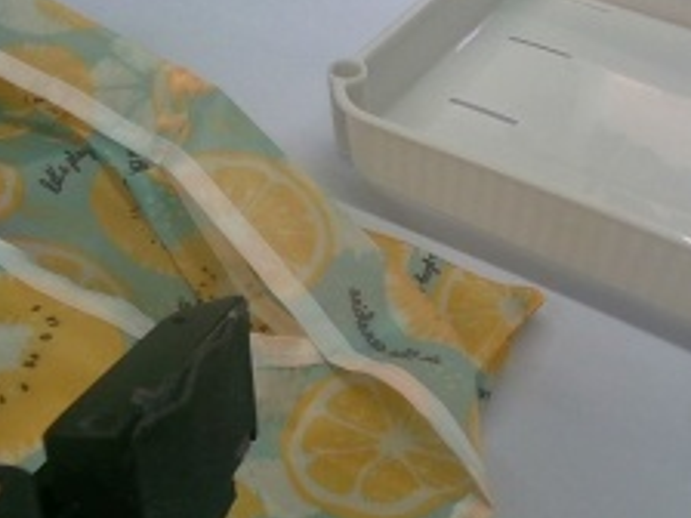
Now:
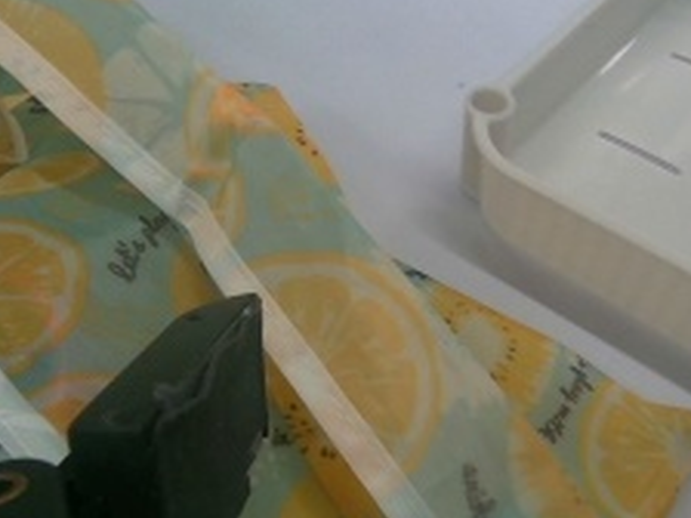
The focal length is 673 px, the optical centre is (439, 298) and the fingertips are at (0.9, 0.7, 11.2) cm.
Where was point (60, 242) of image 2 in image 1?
out of view
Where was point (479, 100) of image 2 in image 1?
[338, 69]
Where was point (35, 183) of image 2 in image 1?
out of view
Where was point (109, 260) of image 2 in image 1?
[40, 177]
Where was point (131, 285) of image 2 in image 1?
[57, 195]
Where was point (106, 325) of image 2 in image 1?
[40, 215]
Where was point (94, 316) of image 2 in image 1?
[29, 208]
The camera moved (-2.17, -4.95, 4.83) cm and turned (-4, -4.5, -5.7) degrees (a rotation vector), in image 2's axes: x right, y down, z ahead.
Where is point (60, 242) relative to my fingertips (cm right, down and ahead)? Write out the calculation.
Same point in image 1: out of view, so can't triangulate
Estimated depth ≈ 14.5 cm
Right of the camera = (x − centre x) × depth ÷ focal length = (60 − 439) × 14.5 ÷ 673 = -8.2 cm
Down from the camera = (y − centre y) × depth ÷ focal length = (242 − 298) × 14.5 ÷ 673 = -1.2 cm
Offset = (right, down, depth) − fingertips = (-8.2, -1.2, 14.5) − (0.9, 0.7, 11.2) = (-9.1, -1.9, 3.3) cm
Would closing now pinch that exact spot? no
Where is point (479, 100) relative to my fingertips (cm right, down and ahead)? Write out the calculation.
Same point in image 1: (338, 69)
Lens distortion: small
Without the rotation = (338, 69) rotated by (4, 4.5, 5.7) degrees = (415, 11)
Parallax in y = 11 − 100 = -89 px
Pixels from centre = 11 − 298 = -287 px
Depth = (focal length × move down − pixels from centre × move ahead) ÷ parallax = (673 × (-4.95) − (-287) × 4.83) ÷ (-89) = (-3331.35 − (-1386.21)) ÷ (-89) = -1945.14 ÷ (-89) = 21.9 cm
Right of the camera = (x − centre x) × depth ÷ focal length = (479 − 439) × 21.9 ÷ 673 = 1.3 cm
Down from the camera = (y − centre y) × depth ÷ focal length = (100 − 298) × 21.9 ÷ 673 = -6.4 cm
Offset = (right, down, depth) − fingertips = (1.3, -6.4, 21.9) − (0.9, 0.7, 11.2) = (0.4, -7.1, 10.7) cm
Would closing now pinch that exact spot? no
